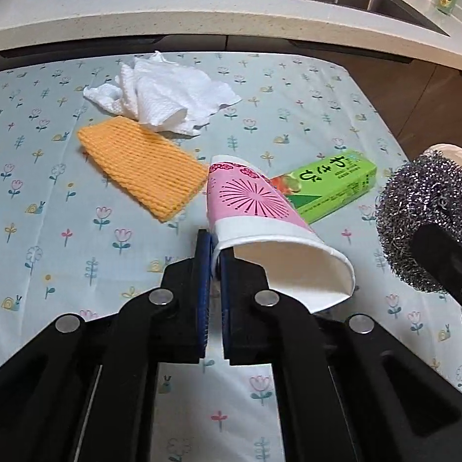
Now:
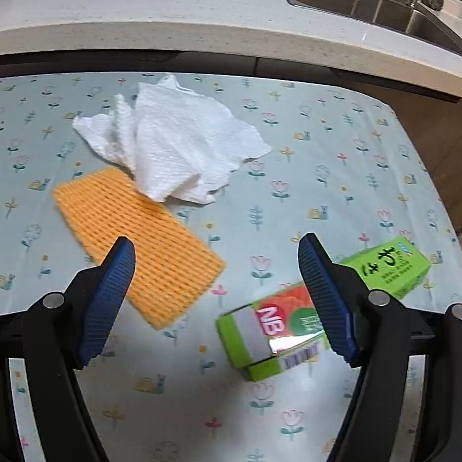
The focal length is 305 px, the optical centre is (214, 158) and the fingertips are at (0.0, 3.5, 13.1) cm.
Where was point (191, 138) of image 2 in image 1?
[179, 92]
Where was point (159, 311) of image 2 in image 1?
[163, 206]
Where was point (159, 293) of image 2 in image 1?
[163, 193]
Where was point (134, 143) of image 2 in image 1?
[136, 95]
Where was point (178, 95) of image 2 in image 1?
[166, 66]
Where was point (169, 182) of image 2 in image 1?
[166, 113]
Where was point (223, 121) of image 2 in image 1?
[202, 82]
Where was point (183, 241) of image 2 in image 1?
[178, 156]
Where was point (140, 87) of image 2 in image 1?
[136, 60]
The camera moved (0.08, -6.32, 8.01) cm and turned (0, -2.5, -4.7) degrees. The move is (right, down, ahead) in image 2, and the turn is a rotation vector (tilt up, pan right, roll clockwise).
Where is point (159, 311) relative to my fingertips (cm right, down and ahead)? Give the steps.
Same point in image 1: (163, 206)
Lens distortion: too large to triangulate
Depth: about 17.8 cm
Right of the camera: about -3.6 cm
Down from the camera: about 9.9 cm
Offset = (right, down, depth) - fingertips = (-3.6, 9.9, 17.8) - (0.0, 3.5, 13.1) = (-3.6, 6.4, 4.7) cm
Would closing now pinch that exact spot? no
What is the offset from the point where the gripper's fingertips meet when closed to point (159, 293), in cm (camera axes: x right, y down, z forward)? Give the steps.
Same point in image 1: (163, 193)
Lens distortion: too large to triangulate
Depth: about 18.7 cm
Right of the camera: about -3.7 cm
Down from the camera: about 9.0 cm
Offset = (right, down, depth) - fingertips = (-3.7, 9.0, 18.7) - (0.0, 3.5, 13.1) = (-3.7, 5.5, 5.6) cm
Would closing now pinch that exact spot? no
